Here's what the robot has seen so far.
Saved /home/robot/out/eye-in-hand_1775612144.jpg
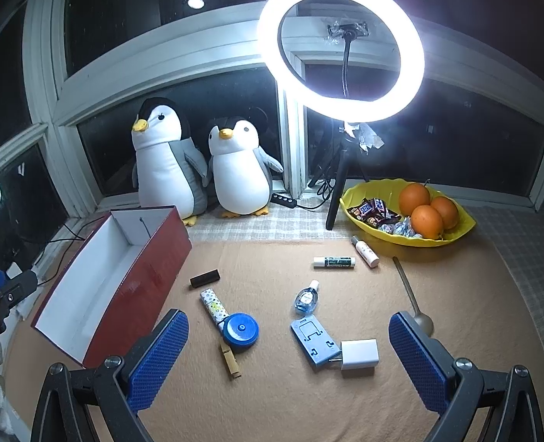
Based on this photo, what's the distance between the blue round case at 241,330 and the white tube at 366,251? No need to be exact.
10 inches
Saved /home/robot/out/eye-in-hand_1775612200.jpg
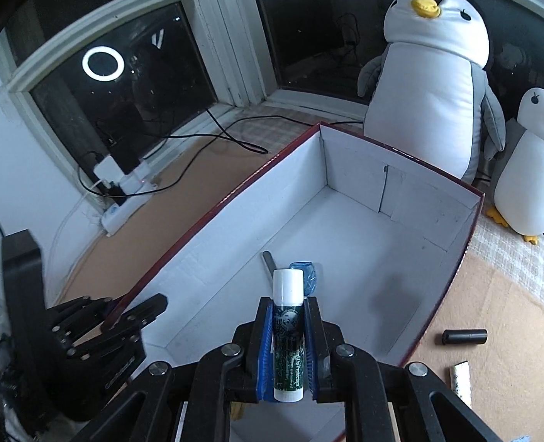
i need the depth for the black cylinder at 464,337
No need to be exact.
6 inches
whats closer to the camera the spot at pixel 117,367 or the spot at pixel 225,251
The spot at pixel 117,367
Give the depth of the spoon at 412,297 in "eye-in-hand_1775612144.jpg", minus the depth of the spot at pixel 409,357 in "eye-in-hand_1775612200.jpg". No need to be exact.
9 inches
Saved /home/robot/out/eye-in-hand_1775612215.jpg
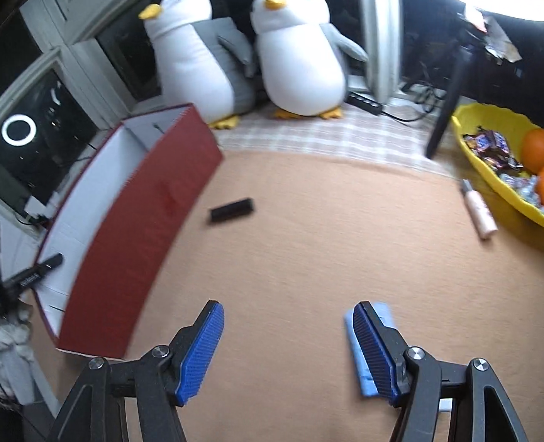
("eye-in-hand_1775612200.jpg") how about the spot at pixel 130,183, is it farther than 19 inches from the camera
No
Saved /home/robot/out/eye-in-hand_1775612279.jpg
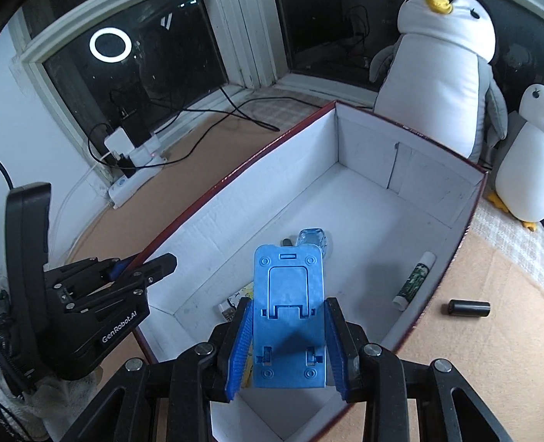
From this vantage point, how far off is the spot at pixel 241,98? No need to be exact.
21 inches
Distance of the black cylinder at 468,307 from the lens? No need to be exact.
7 inches
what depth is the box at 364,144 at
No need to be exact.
11 inches
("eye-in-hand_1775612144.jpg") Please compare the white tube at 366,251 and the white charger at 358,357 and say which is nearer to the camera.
The white charger
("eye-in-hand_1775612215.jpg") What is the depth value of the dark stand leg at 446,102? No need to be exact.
8 inches
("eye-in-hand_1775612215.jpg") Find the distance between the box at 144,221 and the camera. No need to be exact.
9 inches
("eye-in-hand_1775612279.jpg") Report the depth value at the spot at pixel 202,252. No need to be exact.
9 inches
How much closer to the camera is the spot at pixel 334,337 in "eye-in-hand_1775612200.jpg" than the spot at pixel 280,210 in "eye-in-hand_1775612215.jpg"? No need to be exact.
7 inches
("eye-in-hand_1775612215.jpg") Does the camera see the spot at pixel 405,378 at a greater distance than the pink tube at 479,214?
No
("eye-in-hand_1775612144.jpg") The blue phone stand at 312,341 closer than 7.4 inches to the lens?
No
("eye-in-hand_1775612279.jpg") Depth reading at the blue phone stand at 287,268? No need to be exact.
5 inches
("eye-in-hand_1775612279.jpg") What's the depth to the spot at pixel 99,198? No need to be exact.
15 inches
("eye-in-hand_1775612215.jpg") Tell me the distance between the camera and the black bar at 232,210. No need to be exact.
11 inches
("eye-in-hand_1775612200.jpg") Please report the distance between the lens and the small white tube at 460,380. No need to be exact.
5 inches
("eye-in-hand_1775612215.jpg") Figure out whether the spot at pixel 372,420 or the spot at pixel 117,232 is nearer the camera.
The spot at pixel 372,420
